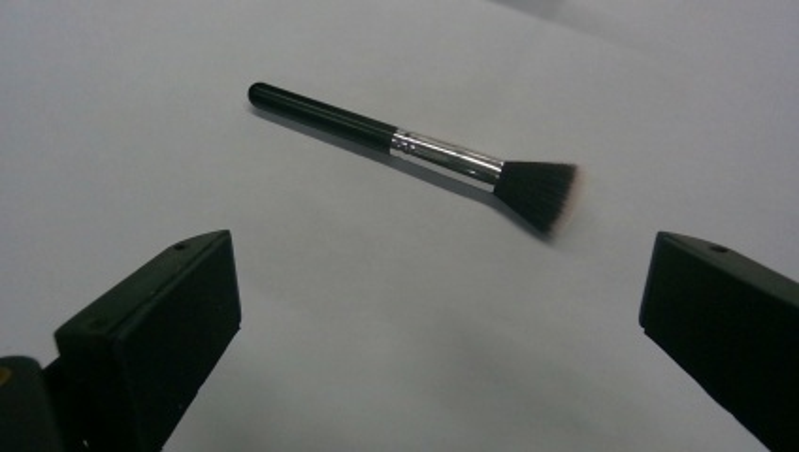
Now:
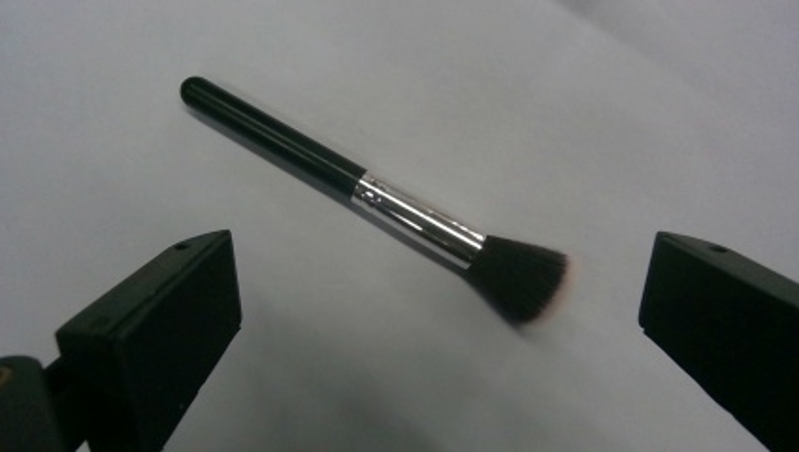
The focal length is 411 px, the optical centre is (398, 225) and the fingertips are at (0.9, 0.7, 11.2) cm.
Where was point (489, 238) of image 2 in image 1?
[506, 164]
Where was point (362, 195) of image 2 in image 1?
[398, 145]
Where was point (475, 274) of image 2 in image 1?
[498, 196]
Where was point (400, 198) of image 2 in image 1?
[430, 143]
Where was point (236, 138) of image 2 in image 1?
[292, 127]
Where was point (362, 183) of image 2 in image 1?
[397, 136]
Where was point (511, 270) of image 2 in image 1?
[529, 187]
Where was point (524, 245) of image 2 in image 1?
[538, 164]
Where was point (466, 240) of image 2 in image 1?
[489, 166]
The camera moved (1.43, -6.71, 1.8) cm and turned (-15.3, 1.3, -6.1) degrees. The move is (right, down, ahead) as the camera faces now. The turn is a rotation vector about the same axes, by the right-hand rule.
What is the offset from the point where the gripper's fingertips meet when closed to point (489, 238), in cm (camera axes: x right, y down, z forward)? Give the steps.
In image 1: (506, 164)
Lens distortion: small
Corrected for the turn = (506, 164) rotated by (15.3, -1.3, 6.1) degrees = (516, 58)
Shift in y = 58 - 238 = -180 px
Pixels from centre = 58 - 225 = -167 px
Depth = (focal length × move down - pixels from centre × move ahead) / shift = (411 × (-6.71) - (-167) × 1.8) / (-180) = (-2757.81 - (-300.6)) / (-180) = -2457.21 / (-180) = 13.7 cm
Right of the camera = (x - centre x) × depth / focal length = (489 - 398) × 13.7 / 411 = 3.0 cm
Down from the camera = (y - centre y) × depth / focal length = (238 - 225) × 13.7 / 411 = 0.4 cm
From the fingertips = (right, down, depth) - fingertips = (3.0, 0.4, 13.7) - (0.9, 0.7, 11.2) = (2.1, -0.3, 2.5) cm
Between the fingers? no
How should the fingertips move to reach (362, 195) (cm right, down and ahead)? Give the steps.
In image 1: (398, 145)
Lens distortion: small
Corrected for the turn = (398, 145) rotated by (15.3, -1.3, 6.1) degrees = (404, 22)
Shift in y = 22 - 195 = -173 px
Pixels from centre = 22 - 225 = -203 px
Depth = (focal length × move down - pixels from centre × move ahead) / shift = (411 × (-6.71) - (-203) × 1.8) / (-173) = (-2757.81 - (-365.4)) / (-173) = -2392.41 / (-173) = 13.8 cm
Right of the camera = (x - centre x) × depth / focal length = (362 - 398) × 13.8 / 411 = -1.2 cm
Down from the camera = (y - centre y) × depth / focal length = (195 - 225) × 13.8 / 411 = -1.0 cm
From the fingertips = (right, down, depth) - fingertips = (-1.2, -1.0, 13.8) - (0.9, 0.7, 11.2) = (-2.1, -1.7, 2.6) cm
Between the fingers? no
